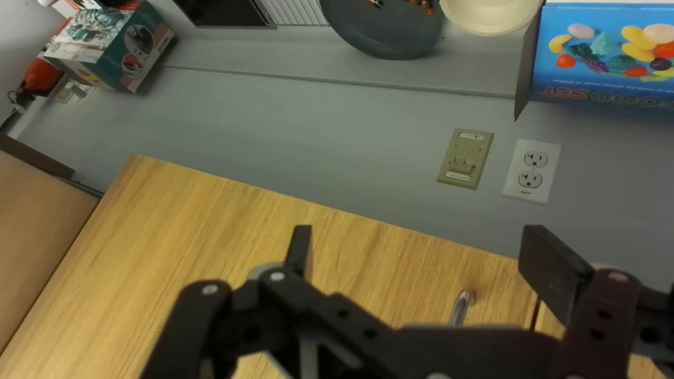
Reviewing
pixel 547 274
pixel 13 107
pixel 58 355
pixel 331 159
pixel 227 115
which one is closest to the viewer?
pixel 547 274

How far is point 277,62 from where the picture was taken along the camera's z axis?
3.310 ft

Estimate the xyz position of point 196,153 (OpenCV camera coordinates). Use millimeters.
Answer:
(-359, -92, 975)

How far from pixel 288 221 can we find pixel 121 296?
189mm

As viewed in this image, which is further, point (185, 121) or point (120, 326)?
point (185, 121)

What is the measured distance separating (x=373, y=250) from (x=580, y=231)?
1.448 ft

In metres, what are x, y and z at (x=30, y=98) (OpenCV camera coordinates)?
(-1.114, -0.332, 1.397)

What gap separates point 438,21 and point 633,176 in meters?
0.43

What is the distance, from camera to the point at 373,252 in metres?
0.31

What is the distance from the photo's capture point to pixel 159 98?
1.13 m

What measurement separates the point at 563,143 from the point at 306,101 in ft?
1.78

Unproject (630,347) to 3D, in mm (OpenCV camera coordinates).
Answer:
(62, 34, 82)

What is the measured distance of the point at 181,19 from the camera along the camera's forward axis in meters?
1.14

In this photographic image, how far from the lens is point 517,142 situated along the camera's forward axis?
27.06 inches

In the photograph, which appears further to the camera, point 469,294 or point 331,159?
point 331,159

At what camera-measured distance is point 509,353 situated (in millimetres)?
87

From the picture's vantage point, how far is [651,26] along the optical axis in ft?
1.36

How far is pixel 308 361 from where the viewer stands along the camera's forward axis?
3.87 inches

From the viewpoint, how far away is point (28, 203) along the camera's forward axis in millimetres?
348

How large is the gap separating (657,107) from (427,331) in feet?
2.01

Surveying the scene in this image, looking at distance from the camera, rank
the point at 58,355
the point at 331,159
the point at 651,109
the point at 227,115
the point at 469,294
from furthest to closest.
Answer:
1. the point at 227,115
2. the point at 331,159
3. the point at 651,109
4. the point at 58,355
5. the point at 469,294

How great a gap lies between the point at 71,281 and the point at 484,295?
41.5cm

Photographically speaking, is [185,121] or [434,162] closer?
[434,162]
